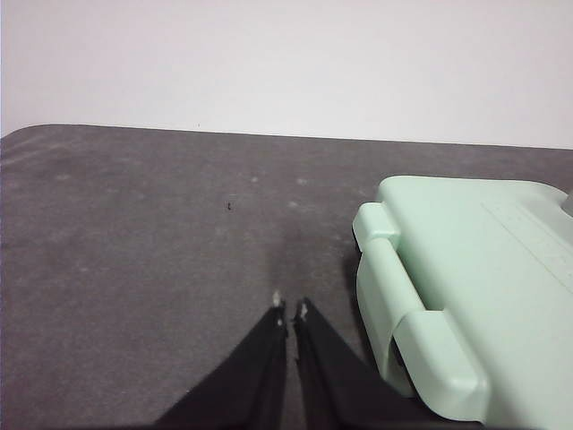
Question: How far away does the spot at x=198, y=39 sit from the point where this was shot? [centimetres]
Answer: 63.0 cm

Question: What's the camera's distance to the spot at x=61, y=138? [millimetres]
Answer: 621 mm

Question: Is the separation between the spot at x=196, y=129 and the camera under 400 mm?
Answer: no

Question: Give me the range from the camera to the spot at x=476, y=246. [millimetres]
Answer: 259 mm

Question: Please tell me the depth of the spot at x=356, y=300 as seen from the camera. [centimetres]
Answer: 34.0 cm

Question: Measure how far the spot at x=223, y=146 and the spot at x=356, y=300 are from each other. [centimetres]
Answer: 39.1 cm

